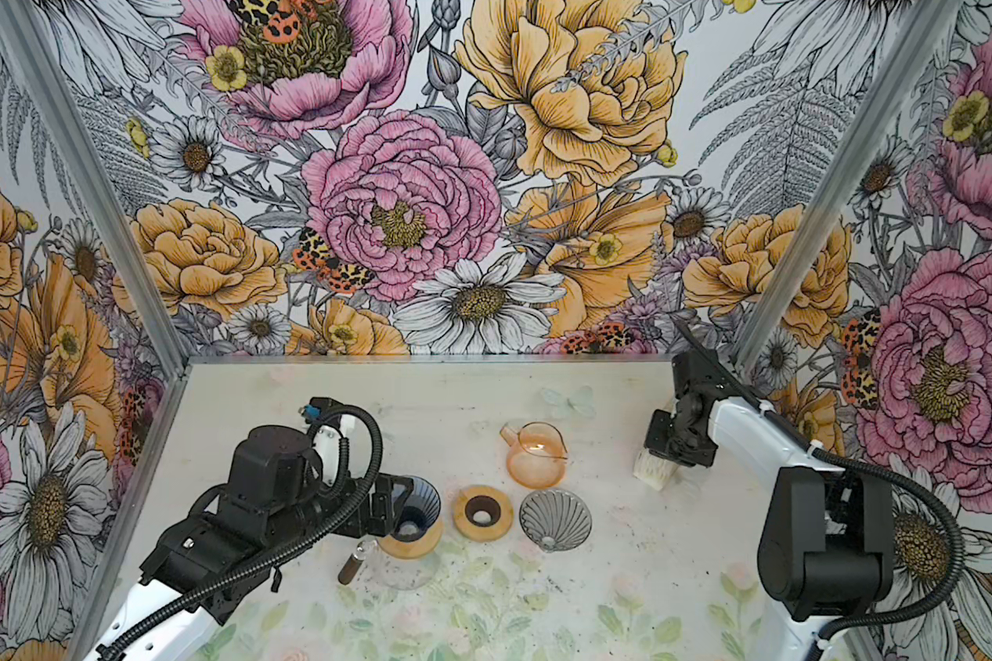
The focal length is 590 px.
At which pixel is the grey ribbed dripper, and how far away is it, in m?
(556, 520), 0.957 m
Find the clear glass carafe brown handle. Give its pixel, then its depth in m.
(395, 574), 0.939 m
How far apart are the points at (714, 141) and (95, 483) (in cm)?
114.6
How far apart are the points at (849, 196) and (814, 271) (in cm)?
13.5
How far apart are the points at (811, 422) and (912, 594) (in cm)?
32.8
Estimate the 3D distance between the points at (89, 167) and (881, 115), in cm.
119.5
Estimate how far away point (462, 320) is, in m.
1.212
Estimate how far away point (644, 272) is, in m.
1.123
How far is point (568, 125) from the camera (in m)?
0.915
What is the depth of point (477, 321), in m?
1.214
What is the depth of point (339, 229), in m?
1.051
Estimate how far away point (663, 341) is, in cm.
126.2
